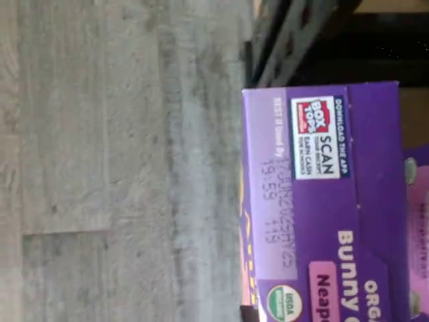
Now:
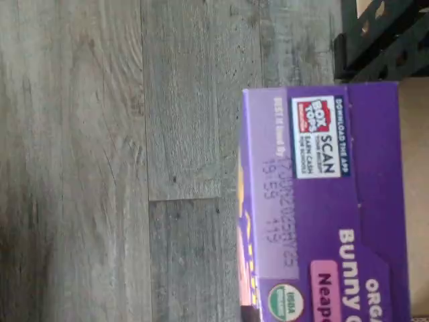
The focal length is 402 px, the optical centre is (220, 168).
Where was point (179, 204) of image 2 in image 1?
[60, 239]
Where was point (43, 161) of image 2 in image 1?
out of view
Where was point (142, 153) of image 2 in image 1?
[15, 178]
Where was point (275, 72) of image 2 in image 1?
[175, 83]
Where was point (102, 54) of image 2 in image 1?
out of view
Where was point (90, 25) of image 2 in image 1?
out of view
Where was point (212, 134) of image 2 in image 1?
[100, 155]
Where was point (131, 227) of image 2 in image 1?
[0, 266]
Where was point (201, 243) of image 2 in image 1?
[85, 285]
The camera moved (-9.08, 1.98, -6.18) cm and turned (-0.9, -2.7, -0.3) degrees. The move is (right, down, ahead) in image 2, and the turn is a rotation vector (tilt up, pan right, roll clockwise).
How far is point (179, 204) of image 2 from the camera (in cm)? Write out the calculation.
In image 1: (60, 239)
Lens distortion: small
Corrected for the turn = (60, 239) rotated by (0.9, 2.7, 0.3) degrees = (82, 231)
Shift in x = 82 - 179 = -97 px
Pixels from centre = 82 - 220 = -138 px
Depth = (focal length × move right - pixels from centre × move ahead) / shift = (402 × (-9.08) - (-138) × (-6.18)) / (-97) = (-3650.16 - 852.84) / (-97) = -4503 / (-97) = 46.4 cm
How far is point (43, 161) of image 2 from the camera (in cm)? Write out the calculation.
In image 1: out of view, so can't triangulate
Depth by eye ≈ 47.0 cm
